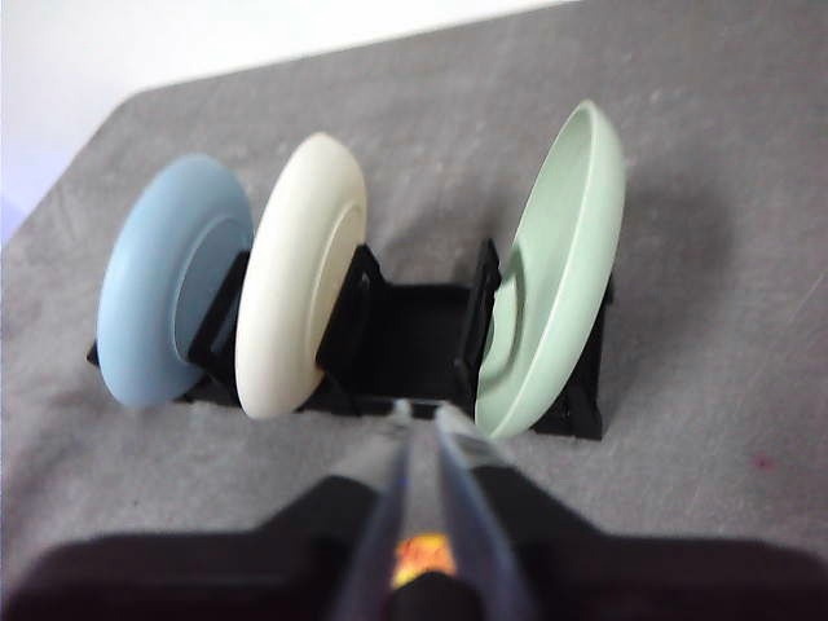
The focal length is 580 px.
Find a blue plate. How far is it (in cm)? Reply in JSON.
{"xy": [185, 232], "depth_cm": 40.8}
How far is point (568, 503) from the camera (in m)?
0.356
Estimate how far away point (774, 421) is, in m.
0.340
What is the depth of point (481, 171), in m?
0.557
